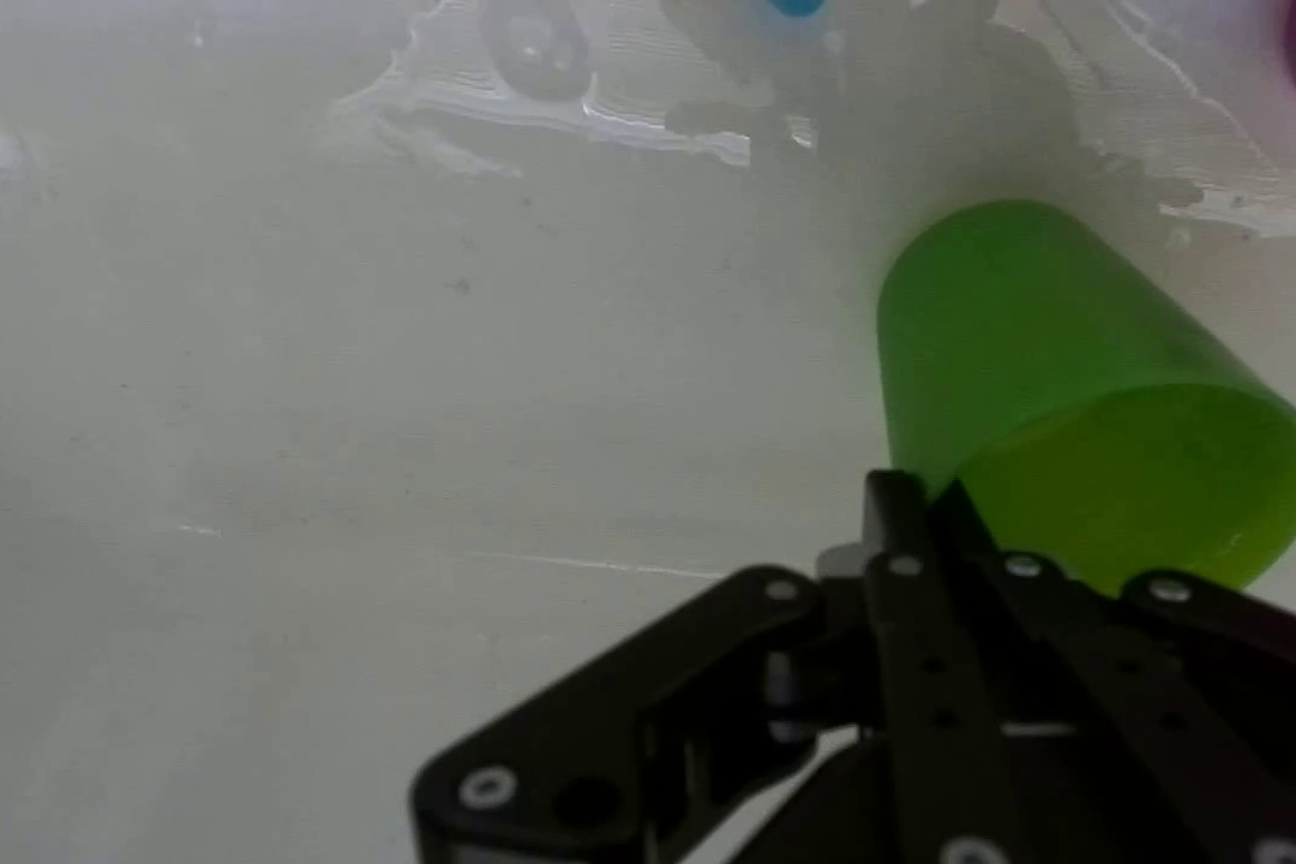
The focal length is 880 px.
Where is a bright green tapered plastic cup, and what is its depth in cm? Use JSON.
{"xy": [1074, 403], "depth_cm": 14.5}
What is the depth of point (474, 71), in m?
0.189
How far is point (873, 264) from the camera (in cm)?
22.1
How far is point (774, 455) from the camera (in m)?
0.263
